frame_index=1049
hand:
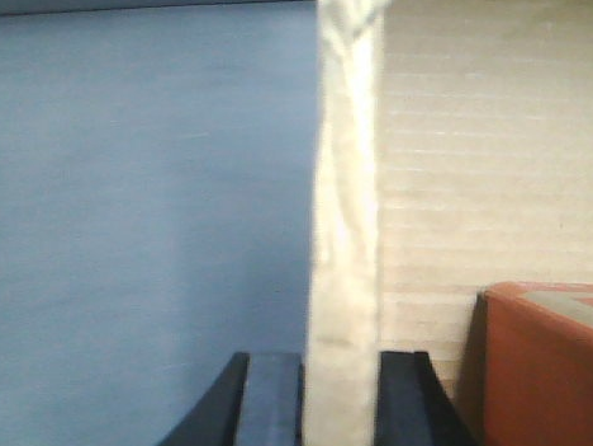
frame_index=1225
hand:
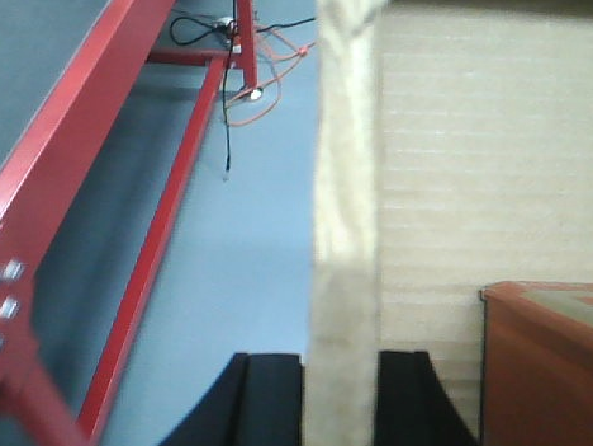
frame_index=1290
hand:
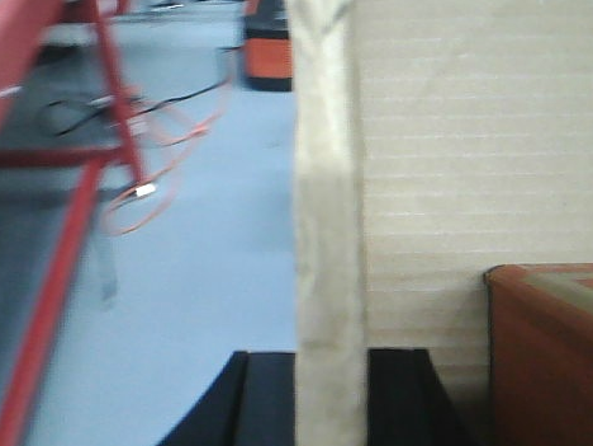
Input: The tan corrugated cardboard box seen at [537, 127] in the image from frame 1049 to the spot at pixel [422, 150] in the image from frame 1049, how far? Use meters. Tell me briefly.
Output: Looks like 0.050 meters.
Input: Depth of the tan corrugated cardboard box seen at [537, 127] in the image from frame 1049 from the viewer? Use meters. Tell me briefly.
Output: About 0.254 meters.
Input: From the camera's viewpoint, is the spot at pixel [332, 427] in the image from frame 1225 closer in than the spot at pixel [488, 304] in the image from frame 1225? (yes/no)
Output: yes
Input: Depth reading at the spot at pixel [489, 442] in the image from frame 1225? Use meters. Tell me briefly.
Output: Depth: 0.259 meters.
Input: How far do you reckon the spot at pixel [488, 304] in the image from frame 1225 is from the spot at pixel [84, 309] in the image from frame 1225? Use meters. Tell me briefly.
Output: 0.967 meters
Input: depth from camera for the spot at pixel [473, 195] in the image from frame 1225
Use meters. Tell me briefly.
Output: About 0.263 meters from the camera.
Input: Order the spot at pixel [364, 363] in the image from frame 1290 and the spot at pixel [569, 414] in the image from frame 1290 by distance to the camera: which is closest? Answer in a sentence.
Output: That would be the spot at pixel [364, 363] in the image from frame 1290.
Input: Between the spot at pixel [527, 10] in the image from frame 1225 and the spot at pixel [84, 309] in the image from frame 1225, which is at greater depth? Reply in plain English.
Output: Looks like the spot at pixel [84, 309] in the image from frame 1225.
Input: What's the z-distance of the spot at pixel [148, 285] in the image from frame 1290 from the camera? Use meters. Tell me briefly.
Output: Roughly 1.261 meters.
